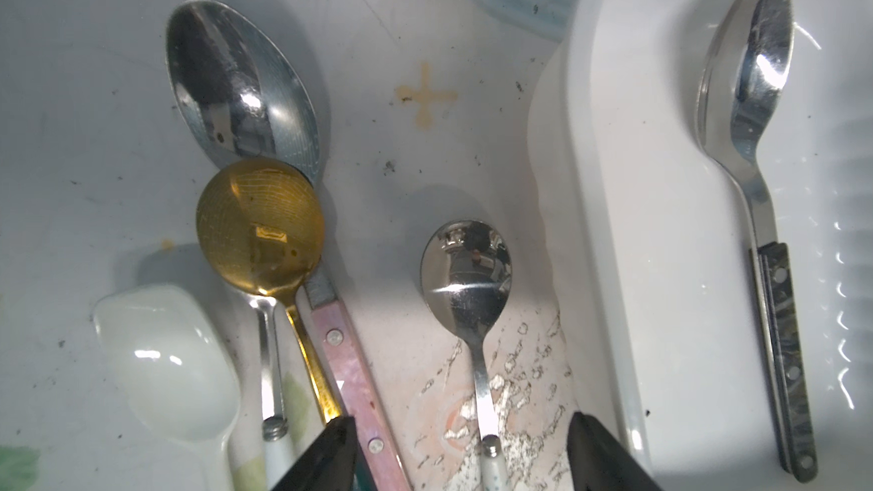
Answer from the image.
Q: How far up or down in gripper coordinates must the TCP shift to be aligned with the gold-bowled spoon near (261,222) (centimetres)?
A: Up: 3.7 cm
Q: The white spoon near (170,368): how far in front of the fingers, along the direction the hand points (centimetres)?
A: 2.3 cm
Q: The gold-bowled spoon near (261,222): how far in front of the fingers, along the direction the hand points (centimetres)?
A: 4.0 cm
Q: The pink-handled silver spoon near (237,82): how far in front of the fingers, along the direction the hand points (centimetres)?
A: 4.8 cm
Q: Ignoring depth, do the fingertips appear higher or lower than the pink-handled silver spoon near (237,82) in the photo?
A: Lower
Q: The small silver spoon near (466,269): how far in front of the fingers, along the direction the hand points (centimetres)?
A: 3.7 cm
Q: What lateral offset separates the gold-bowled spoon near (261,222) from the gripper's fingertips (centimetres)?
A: Left: 6.9 cm
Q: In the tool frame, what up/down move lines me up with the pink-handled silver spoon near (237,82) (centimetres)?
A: Up: 7.8 cm
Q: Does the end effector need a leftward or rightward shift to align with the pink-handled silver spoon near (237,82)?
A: Left
